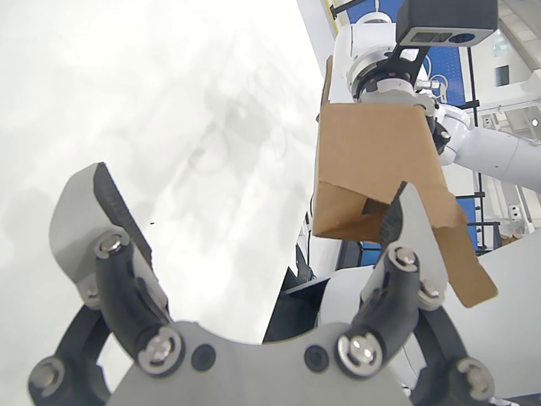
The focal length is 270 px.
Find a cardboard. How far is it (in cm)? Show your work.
Pixel: (371, 147)
Endpoints: (313, 218), (440, 166)
Size in the image = √((440 - 313)² + (218 - 166)²) = 137 px
True size ≈ 9.6 cm
Depth = focal length × true size / size in the image = 270 × 9.6 / 137 = 18.9 cm
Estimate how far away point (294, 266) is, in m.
0.957
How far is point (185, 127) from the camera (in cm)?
32.1
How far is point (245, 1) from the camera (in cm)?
45.8
